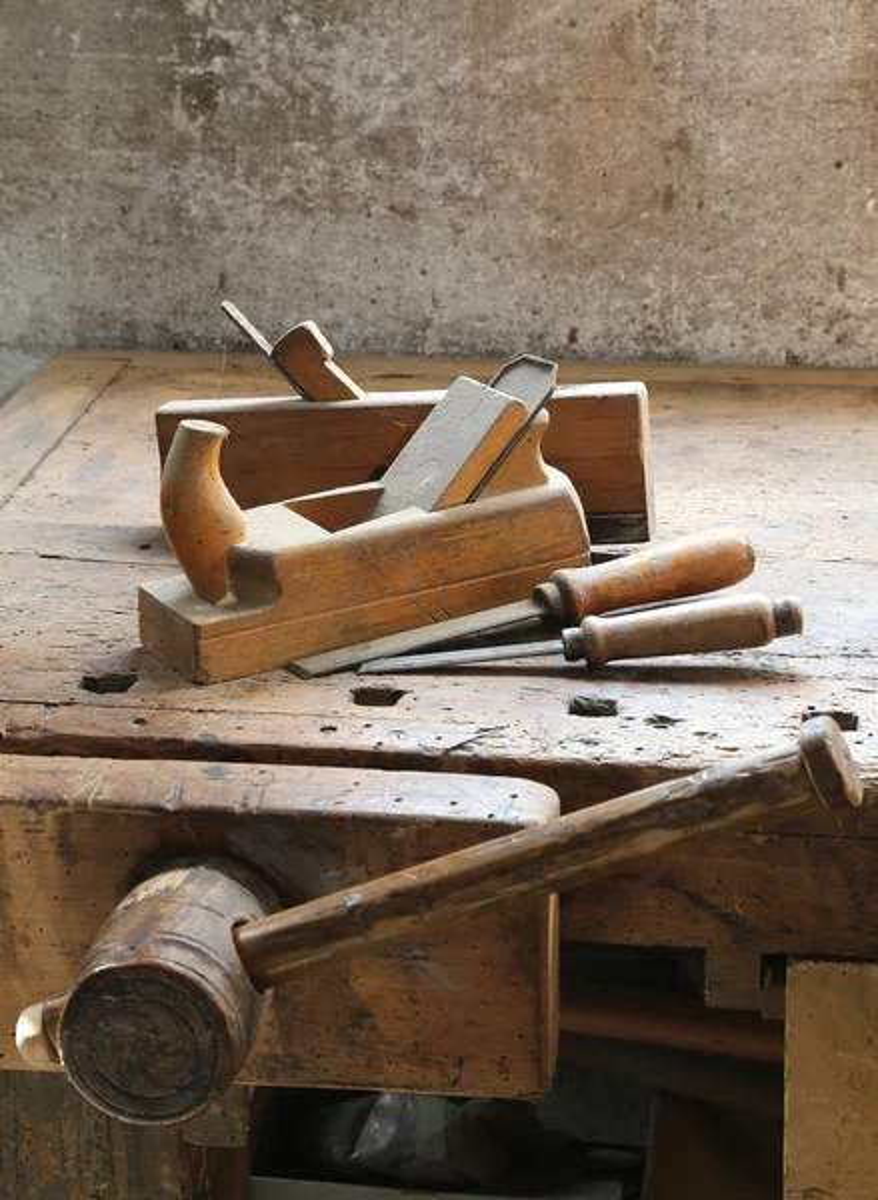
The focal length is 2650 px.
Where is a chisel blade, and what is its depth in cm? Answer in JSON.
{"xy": [419, 639], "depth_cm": 134.2}
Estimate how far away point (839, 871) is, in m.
1.21
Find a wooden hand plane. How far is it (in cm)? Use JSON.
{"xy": [393, 419], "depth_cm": 152.6}
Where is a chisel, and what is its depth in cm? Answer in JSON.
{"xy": [577, 595], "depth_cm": 133.7}
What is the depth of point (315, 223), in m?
2.01
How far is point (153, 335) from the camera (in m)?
2.06
